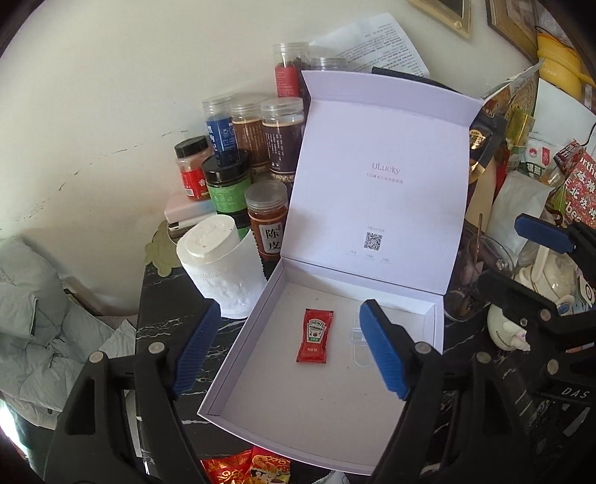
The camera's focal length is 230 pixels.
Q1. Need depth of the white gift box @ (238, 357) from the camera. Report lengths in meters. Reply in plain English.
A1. 0.231 m from the camera.

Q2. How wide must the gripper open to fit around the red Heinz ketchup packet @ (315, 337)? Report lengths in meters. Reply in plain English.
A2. Around 0.031 m, I'd say.

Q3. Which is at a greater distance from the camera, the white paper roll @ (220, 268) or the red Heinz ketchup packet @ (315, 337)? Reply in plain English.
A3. The red Heinz ketchup packet is more distant.

